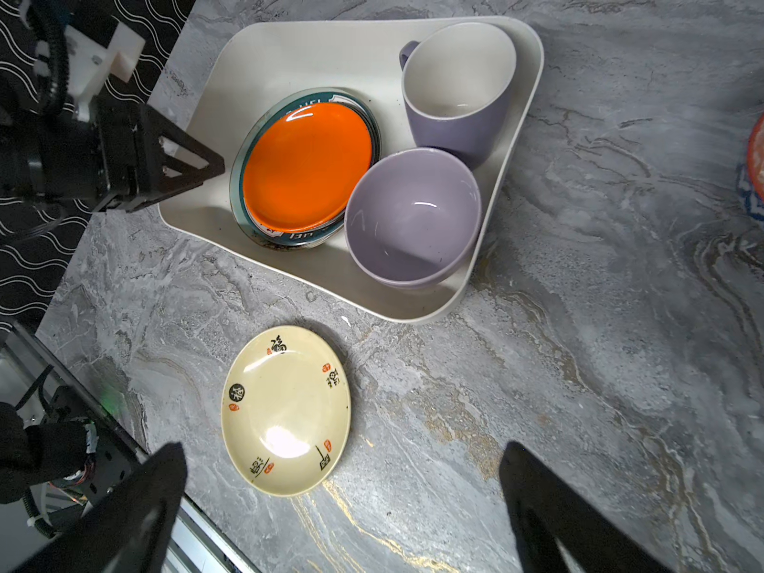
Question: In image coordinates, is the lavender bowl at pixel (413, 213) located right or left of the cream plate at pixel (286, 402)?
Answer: Right

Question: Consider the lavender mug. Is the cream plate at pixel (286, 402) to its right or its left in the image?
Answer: Left

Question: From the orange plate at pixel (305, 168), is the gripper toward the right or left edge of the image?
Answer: Right

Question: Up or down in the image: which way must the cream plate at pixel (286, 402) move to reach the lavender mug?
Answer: Up

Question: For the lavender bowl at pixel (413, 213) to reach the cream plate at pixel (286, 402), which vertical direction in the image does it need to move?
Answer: Down

